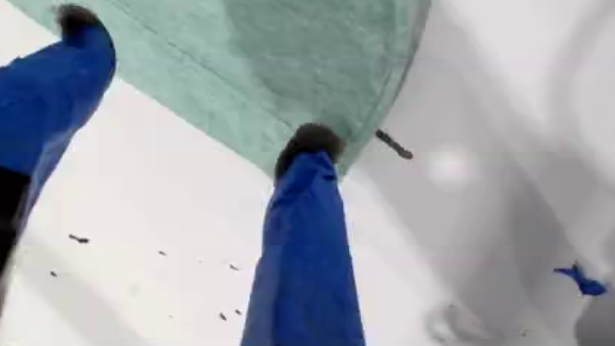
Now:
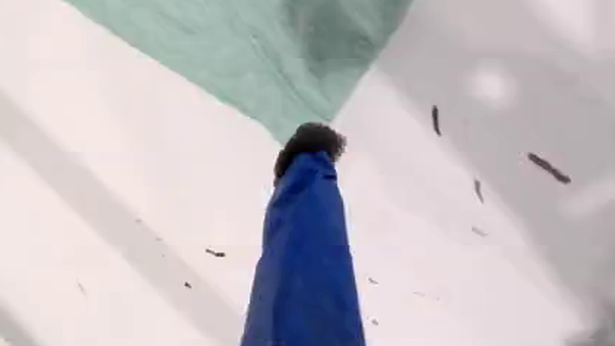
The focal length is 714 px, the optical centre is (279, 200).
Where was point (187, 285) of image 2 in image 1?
[53, 274]
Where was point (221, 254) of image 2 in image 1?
[84, 240]
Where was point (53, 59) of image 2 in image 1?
out of view
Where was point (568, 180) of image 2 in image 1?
[411, 161]
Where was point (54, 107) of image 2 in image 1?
out of view
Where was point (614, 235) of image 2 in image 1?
[457, 219]
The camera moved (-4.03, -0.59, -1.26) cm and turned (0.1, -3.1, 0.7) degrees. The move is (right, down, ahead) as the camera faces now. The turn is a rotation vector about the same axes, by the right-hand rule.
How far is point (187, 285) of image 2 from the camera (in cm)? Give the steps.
Same point in image 1: (53, 274)
Lens distortion: small
Without the rotation = (53, 274) rotated by (-0.1, 3.1, -0.7) degrees = (96, 277)
Parallax in x = 96 − 187 = -91 px
Pixels from centre = 96 − 279 = -183 px
Depth = (focal length × move right − pixels from centre × move ahead) / parallax = (714 × (-4.03) − (-183) × (-1.26)) / (-91) = (-2877.42 − 230.58) / (-91) = -3108 / (-91) = 34.2 cm
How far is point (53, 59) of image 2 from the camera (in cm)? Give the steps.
Same point in image 1: out of view, so can't triangulate
Depth by eye ≈ 32.8 cm
